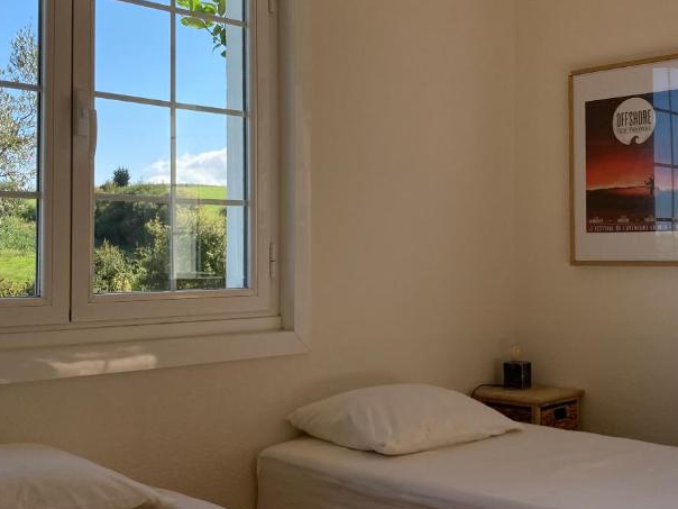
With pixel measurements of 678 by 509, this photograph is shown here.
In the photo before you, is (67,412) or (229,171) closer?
(67,412)

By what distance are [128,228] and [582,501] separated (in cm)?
156

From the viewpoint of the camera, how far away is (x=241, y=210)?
10.4 ft

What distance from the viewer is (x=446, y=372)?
3.82 metres

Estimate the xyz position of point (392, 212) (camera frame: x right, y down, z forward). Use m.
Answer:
(0.22, -0.17, 3.60)

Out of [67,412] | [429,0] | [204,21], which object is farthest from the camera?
[429,0]

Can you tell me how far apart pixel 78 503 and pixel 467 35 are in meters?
2.68

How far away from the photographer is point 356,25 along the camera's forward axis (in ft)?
11.3

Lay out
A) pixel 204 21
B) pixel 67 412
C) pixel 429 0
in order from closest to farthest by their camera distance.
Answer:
1. pixel 67 412
2. pixel 204 21
3. pixel 429 0

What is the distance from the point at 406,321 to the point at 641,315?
1005 millimetres

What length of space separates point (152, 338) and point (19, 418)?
0.47m

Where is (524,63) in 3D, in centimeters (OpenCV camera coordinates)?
(87, -90, 415)

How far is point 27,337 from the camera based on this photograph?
251 cm

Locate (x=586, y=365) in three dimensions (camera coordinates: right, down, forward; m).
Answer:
(1.09, 0.49, 3.93)

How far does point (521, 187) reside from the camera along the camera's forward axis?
416 centimetres

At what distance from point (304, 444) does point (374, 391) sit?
11.9 inches

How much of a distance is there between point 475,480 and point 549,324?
164 cm

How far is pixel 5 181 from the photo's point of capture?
99.9 inches

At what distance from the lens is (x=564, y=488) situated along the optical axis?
2.46 meters

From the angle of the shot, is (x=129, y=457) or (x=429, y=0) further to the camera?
(x=429, y=0)

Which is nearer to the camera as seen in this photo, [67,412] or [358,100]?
[67,412]

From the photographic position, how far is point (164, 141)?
292 cm

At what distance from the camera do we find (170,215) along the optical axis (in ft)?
9.66
